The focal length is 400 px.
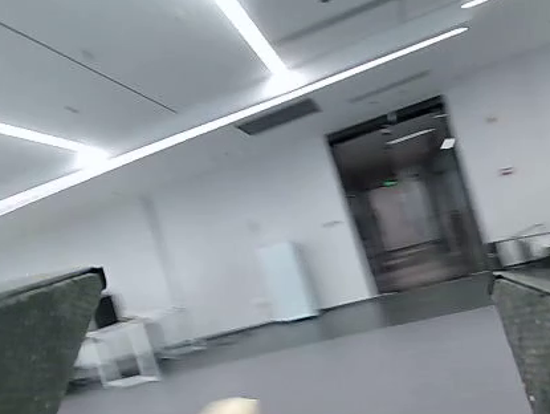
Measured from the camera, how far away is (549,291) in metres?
0.075

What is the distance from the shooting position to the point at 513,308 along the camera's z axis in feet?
0.283

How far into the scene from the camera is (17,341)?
0.248 feet

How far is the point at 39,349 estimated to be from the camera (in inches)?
3.13
